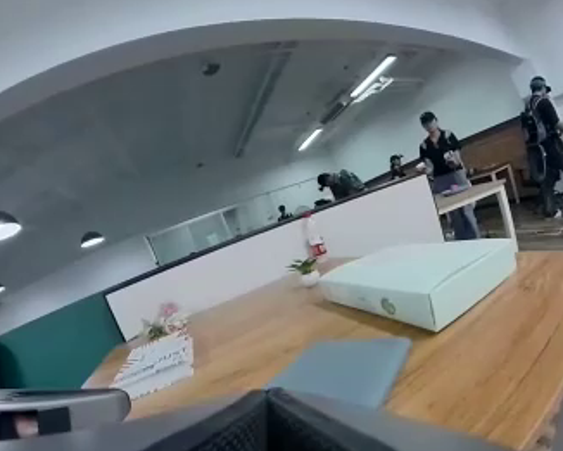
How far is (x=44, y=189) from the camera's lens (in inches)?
138.88

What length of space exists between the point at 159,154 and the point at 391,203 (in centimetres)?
437.3

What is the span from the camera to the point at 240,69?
345.8 centimetres

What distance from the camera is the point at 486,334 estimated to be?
0.252 metres

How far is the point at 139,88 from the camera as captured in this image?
2.921m

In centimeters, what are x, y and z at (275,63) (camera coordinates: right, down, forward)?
(-6.7, -230.7, 349.7)

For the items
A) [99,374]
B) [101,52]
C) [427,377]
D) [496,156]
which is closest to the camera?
[427,377]

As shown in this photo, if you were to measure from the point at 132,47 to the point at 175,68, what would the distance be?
2088 millimetres

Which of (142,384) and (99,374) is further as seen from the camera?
(99,374)

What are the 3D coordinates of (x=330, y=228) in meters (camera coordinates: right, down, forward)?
(0.224, 0.014, 1.190)

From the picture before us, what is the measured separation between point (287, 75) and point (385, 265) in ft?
13.866

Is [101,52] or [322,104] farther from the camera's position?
[322,104]

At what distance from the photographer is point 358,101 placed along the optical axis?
4761 mm

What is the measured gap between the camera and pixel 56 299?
12.797 ft

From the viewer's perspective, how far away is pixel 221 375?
383mm

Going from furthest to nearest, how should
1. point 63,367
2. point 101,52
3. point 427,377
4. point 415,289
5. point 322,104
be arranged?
point 322,104 > point 101,52 > point 63,367 > point 415,289 > point 427,377

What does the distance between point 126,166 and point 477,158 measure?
6.030m

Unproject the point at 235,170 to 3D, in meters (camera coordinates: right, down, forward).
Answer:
(-0.957, -1.181, 5.507)

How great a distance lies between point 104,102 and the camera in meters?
2.799

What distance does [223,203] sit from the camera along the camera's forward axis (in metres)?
5.286

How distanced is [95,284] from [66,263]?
73.2 cm

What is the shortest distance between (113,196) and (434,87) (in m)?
6.234

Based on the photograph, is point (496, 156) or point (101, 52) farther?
point (496, 156)
